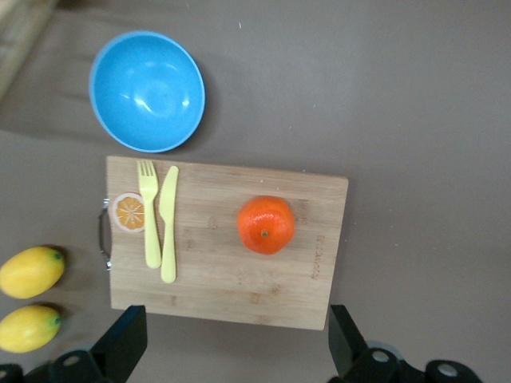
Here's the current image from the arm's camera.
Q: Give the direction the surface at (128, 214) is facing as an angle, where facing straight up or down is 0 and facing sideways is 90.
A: ~3°
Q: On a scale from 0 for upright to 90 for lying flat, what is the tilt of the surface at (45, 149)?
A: ~90°
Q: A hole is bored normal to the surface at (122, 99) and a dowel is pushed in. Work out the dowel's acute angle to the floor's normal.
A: ~43°
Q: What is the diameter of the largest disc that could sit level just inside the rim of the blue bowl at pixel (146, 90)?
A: ~4.9in
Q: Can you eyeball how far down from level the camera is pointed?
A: ~77°
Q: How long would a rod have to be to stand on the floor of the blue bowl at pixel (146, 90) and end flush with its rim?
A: ~1.6in
